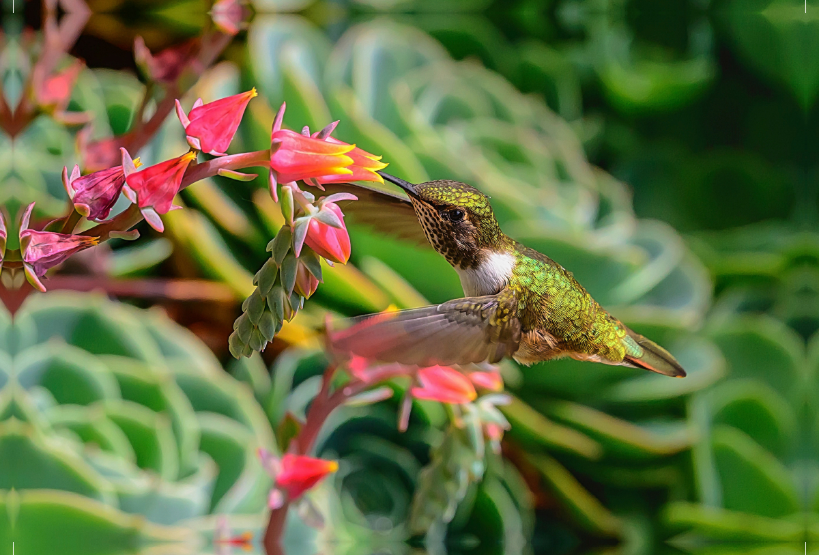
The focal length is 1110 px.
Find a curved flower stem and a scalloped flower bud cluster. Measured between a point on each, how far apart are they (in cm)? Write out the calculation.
Curved flower stem: at (187, 180), depth ~ 18.1 cm
Scalloped flower bud cluster: at (300, 227), depth ~ 18.3 cm
Offset across the image ~ 2.0 cm
Depth offset = 18.3 - 18.1 = 0.2 cm
Distance = sqrt(offset across the image**2 + depth offset**2) = sqrt(2.0**2 + 0.2**2) = 2.0 cm
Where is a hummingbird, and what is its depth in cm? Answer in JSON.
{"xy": [492, 295], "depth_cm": 23.3}
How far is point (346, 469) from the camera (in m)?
0.34
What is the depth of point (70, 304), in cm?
31.2
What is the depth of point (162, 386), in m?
0.30
